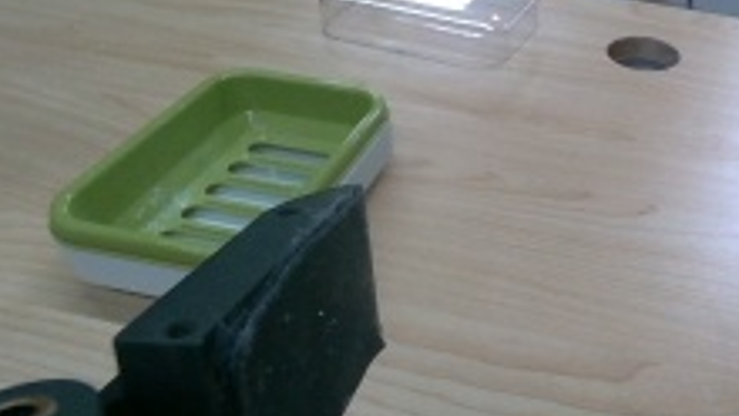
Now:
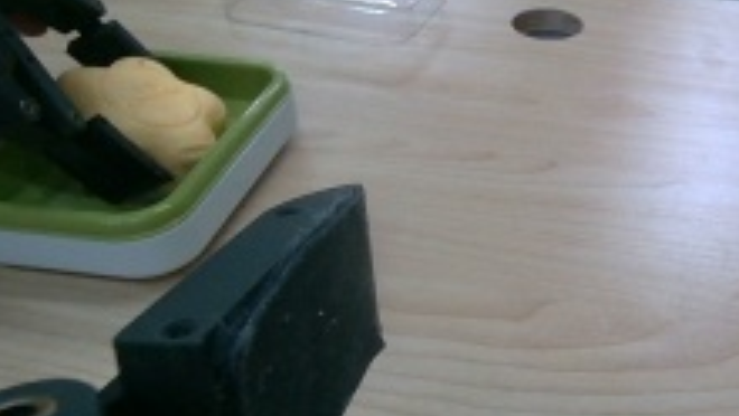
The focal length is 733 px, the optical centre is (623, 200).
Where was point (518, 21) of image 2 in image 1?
[613, 49]
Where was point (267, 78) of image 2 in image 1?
[367, 102]
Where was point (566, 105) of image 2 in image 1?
[663, 143]
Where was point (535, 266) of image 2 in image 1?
[634, 322]
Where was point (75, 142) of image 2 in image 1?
moved
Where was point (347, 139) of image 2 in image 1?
[441, 168]
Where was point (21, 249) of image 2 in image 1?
[123, 274]
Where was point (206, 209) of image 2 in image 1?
hidden
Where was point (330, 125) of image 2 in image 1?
[424, 153]
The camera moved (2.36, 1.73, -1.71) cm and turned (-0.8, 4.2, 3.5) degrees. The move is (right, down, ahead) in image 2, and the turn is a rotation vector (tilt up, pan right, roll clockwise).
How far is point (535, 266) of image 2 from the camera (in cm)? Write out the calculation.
In image 1: (634, 322)
Lens distortion: small
With the camera's turn undone = (634, 322) rotated by (0.8, -4.2, -3.5) degrees = (587, 312)
Disparity in x = 587 - 535 = 52 px
Pixels from centre = 587 - 623 = -36 px
Depth = (focal length * move right - pixels from centre * move ahead) / disparity = (733 * 2.36 - (-36) * (-1.71)) / 52 = (1729.88 - 61.56) / 52 = 1668.32 / 52 = 32.1 cm
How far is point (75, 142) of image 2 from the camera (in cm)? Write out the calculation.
In image 1: it moved, so can't triangulate
Estimated depth ~ 28.0 cm
